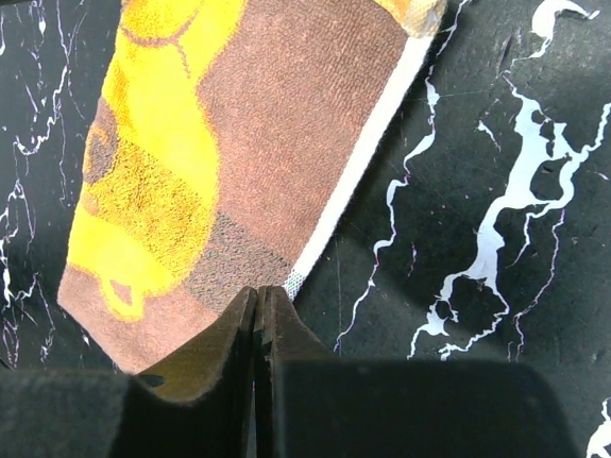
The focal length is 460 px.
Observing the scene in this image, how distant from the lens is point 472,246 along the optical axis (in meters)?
0.165

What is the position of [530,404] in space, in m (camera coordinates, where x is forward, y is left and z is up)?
(0.033, -0.016, -0.013)

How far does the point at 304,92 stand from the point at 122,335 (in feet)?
0.593

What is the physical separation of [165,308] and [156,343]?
1.01 inches

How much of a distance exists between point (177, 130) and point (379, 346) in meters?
0.129

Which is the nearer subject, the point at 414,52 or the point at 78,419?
the point at 78,419

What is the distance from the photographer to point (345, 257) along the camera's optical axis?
19.1 centimetres

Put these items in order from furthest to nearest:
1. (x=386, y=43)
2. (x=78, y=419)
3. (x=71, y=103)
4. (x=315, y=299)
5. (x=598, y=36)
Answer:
(x=71, y=103) > (x=315, y=299) > (x=386, y=43) > (x=598, y=36) > (x=78, y=419)

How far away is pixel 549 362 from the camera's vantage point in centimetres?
16.1

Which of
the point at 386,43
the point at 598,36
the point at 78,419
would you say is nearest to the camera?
the point at 78,419

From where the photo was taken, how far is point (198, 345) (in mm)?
90

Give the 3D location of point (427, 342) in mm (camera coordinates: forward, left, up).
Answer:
(181, -48, -45)

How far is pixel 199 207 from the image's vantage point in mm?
210

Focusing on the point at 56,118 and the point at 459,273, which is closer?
the point at 459,273

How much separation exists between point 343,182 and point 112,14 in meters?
0.151

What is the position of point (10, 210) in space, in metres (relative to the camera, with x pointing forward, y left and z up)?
(0.318, 0.211, 0.013)

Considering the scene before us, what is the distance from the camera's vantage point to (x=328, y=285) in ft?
0.650

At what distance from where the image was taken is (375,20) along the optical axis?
0.156m

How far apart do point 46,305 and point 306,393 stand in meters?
0.348

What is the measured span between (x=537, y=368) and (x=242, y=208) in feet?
0.418

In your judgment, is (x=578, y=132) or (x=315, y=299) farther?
(x=315, y=299)

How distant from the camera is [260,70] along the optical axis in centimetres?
17.9

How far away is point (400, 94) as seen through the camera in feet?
0.519
